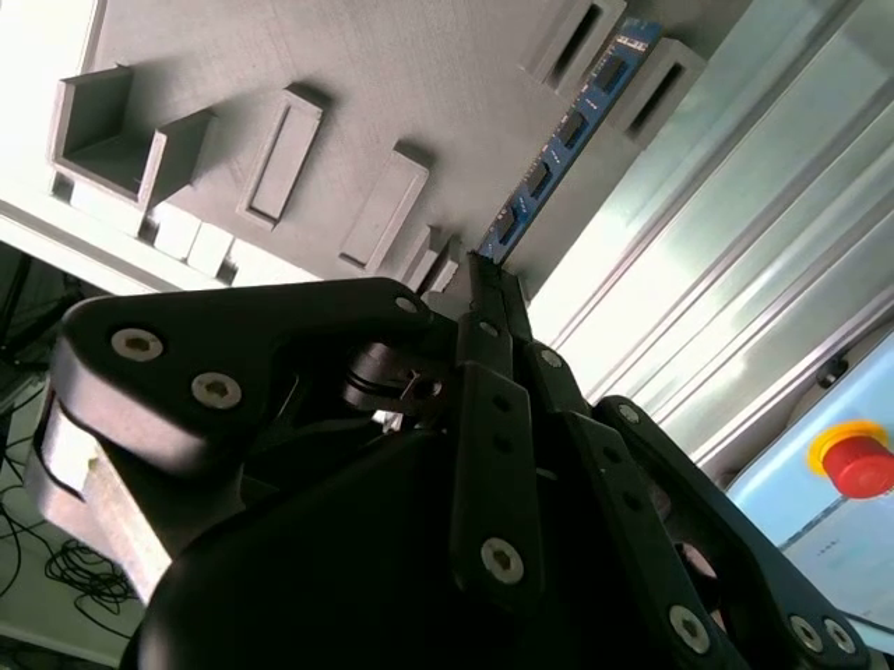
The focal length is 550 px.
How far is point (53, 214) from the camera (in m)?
0.257
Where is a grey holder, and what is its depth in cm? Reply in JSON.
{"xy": [101, 152], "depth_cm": 21.3}
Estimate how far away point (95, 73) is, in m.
0.199
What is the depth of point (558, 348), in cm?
28.4
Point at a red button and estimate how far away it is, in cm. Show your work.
Pixel: (858, 464)
Edges: (858, 437), (858, 497)
Span in pixels = 497 - 437 = 60 px
Physical span ≈ 2.8 cm
Depth = focal length × physical span / span in pixels = 550 × 2.8 / 60 = 25.7 cm
